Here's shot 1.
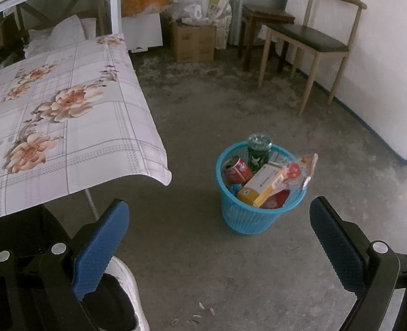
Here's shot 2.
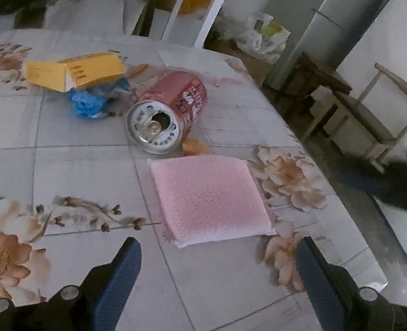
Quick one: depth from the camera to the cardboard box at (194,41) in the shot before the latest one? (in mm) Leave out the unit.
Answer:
1371
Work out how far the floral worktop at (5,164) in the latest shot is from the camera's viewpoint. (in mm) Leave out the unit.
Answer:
186
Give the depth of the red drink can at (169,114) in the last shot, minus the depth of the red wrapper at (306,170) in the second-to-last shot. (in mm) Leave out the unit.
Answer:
-306
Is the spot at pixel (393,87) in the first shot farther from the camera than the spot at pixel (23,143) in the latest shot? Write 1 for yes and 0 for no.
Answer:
1
